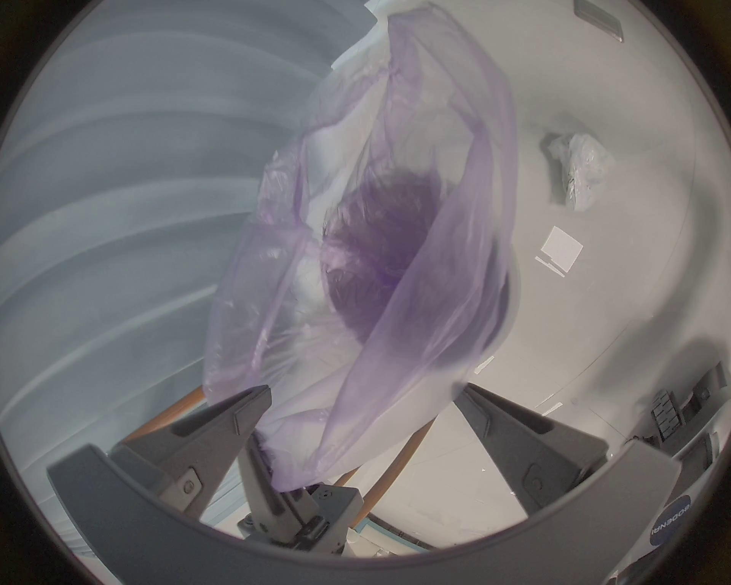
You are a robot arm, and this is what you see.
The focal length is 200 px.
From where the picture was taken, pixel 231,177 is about 25.6 cm away.
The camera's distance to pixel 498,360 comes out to 38.1 cm.
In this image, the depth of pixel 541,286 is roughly 28.3 cm.
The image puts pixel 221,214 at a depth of 34.1 cm.
